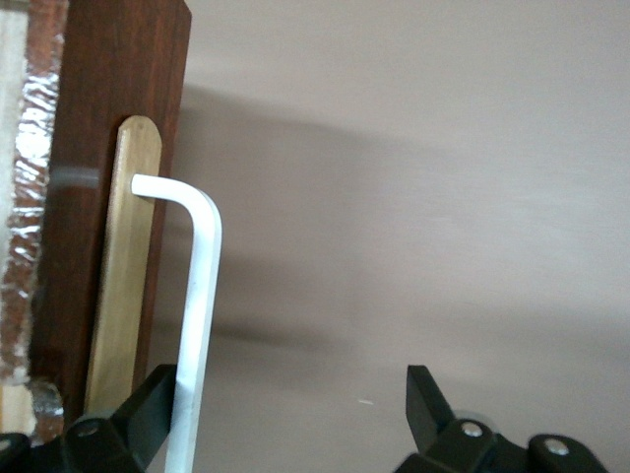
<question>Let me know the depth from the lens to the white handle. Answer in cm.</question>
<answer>13.3 cm</answer>
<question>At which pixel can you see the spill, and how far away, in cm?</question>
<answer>spill not visible</answer>
